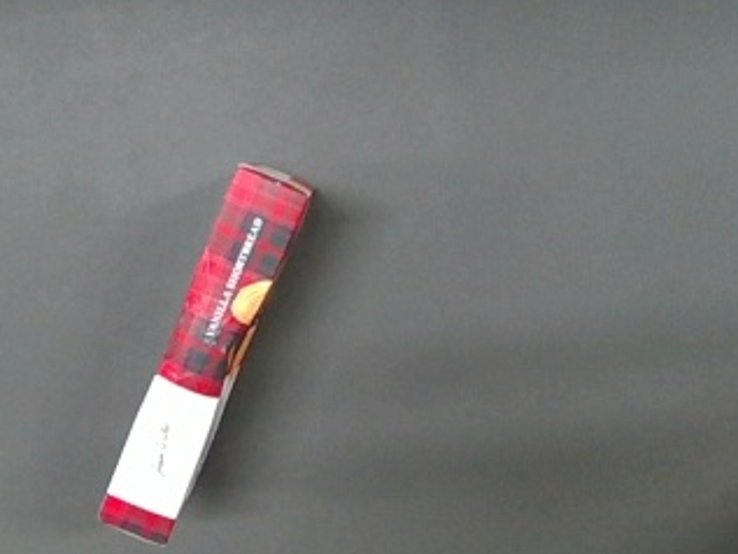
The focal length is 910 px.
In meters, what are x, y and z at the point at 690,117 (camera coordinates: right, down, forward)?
(0.189, -0.094, 0.554)

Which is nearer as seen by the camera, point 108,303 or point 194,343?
point 194,343

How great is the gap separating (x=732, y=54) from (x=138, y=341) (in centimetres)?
39.5

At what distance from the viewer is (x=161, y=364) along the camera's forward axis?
0.527 metres

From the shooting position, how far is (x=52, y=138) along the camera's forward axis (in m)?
0.532

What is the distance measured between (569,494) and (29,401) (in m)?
0.345

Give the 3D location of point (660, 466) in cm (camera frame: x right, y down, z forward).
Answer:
(18.0, 11.8, 57.9)

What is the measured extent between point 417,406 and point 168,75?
0.828 feet

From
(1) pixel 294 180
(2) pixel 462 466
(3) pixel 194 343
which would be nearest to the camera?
(3) pixel 194 343

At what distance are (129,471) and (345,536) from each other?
0.154m

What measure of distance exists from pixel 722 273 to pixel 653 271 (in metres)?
0.042

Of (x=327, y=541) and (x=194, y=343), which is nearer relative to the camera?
(x=194, y=343)

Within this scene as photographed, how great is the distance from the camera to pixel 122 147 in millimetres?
535

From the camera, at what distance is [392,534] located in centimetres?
57.6

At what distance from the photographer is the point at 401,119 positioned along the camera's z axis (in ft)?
1.783

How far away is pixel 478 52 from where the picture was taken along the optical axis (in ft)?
1.775

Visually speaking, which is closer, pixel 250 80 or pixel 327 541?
pixel 250 80

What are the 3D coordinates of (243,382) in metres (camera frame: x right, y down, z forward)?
(-0.079, 0.066, 0.558)

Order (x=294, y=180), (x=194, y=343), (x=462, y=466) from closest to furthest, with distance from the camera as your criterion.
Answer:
(x=194, y=343), (x=294, y=180), (x=462, y=466)

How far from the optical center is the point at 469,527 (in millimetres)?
578

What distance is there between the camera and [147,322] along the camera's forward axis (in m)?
0.551

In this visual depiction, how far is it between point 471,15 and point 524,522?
31.4 centimetres

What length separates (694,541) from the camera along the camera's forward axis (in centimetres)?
58.6
